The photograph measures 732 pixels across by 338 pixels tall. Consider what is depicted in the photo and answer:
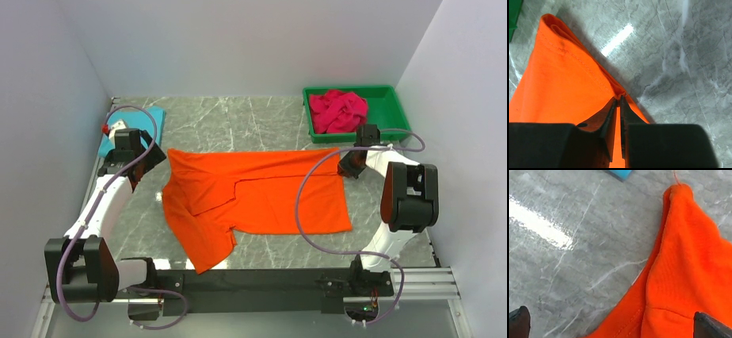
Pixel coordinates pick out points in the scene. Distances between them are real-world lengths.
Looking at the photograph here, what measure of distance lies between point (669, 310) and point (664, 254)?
5.0 cm

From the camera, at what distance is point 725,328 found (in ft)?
0.38

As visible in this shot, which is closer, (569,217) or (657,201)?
(569,217)

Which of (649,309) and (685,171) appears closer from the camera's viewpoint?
(649,309)

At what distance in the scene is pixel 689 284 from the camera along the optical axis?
0.897 feet

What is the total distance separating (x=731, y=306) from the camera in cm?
30.0

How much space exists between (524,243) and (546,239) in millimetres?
19

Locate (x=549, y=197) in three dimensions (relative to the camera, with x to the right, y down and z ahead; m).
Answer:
(-0.060, -0.047, 0.263)

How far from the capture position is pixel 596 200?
274mm

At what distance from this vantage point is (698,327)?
0.452 ft

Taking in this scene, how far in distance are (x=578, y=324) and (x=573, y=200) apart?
10.8cm

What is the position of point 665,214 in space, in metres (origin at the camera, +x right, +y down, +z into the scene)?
(0.042, -0.036, 0.288)

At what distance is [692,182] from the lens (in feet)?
0.98

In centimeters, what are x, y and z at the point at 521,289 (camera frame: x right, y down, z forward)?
(-8.3, 3.0, 25.6)

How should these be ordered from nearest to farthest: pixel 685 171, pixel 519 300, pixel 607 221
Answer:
pixel 519 300 < pixel 607 221 < pixel 685 171

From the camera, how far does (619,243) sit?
278 millimetres

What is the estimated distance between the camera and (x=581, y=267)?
0.27 metres

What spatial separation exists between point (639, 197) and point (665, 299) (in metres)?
0.10

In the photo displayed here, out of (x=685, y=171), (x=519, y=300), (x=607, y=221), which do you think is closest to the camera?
(x=519, y=300)

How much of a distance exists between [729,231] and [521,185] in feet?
0.66

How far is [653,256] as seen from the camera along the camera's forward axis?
0.936 ft

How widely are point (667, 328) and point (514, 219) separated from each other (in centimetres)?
16.3

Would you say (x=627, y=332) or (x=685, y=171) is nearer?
(x=627, y=332)
